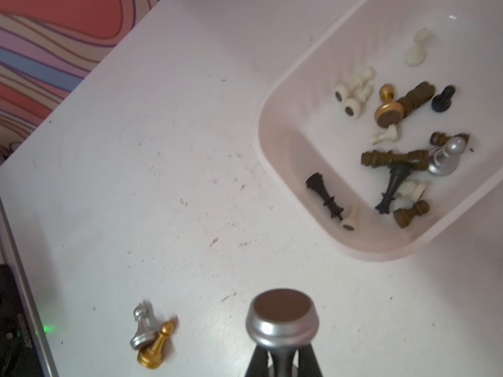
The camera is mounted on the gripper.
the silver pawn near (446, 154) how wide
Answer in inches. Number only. 0.9
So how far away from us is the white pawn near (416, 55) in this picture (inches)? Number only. 9.7
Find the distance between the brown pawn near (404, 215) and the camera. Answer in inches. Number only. 8.4
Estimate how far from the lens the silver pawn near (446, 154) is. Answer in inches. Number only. 8.3
